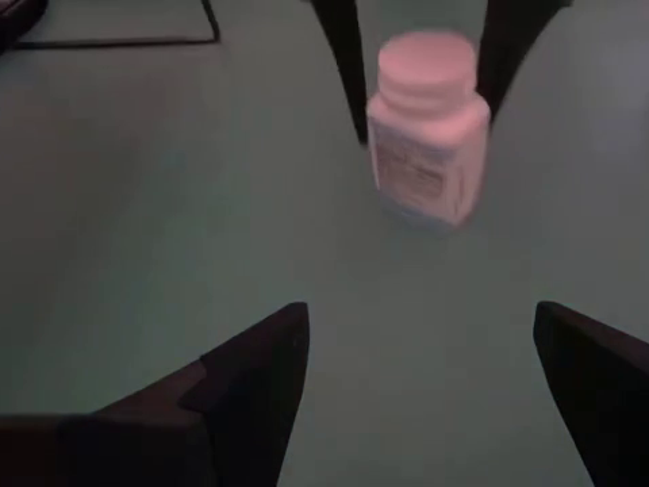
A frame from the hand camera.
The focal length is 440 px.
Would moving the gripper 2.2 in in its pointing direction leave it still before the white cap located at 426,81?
Yes.
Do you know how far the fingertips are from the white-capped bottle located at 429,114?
roughly 0.101 m
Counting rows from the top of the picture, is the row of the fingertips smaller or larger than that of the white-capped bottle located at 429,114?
Larger.
